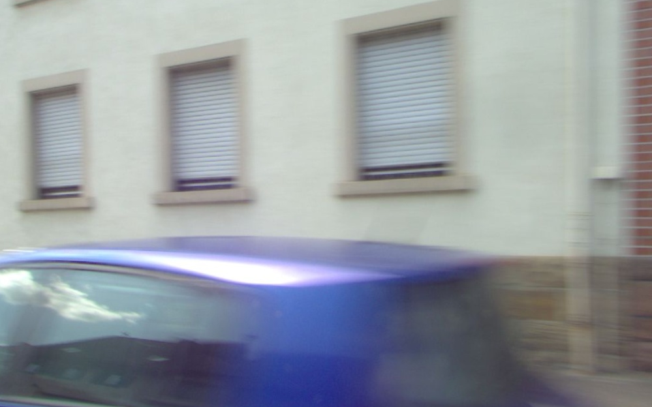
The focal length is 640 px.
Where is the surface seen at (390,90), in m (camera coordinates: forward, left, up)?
(7.19, -0.66, 1.17)

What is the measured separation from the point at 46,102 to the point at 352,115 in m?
4.87

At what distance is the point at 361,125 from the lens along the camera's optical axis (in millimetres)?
7256

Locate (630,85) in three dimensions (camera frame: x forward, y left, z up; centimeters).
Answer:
(621, -265, 99)

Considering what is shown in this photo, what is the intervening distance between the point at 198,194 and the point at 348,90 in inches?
85.9

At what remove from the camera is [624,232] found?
20.3 ft

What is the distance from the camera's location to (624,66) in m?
6.23

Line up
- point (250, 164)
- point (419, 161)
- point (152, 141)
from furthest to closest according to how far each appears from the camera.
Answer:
point (152, 141) > point (250, 164) > point (419, 161)

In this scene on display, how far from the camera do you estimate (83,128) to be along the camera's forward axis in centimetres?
858

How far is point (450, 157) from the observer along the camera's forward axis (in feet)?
22.6

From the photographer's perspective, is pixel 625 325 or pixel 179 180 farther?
pixel 179 180

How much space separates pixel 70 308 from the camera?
81.1 inches

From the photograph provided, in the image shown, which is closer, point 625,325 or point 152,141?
point 625,325

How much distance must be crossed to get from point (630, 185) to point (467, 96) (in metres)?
1.64

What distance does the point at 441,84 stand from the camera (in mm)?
6974

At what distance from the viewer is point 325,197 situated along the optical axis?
285 inches

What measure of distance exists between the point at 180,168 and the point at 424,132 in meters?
3.13

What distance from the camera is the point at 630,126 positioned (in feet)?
20.3

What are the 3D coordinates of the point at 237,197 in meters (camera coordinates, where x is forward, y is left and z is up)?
(7.57, 1.06, 0.07)

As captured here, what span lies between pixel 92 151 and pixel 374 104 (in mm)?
3972

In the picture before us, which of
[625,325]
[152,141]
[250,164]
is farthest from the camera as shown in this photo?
[152,141]

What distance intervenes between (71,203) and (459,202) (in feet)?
17.1

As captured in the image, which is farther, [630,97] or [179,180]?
[179,180]
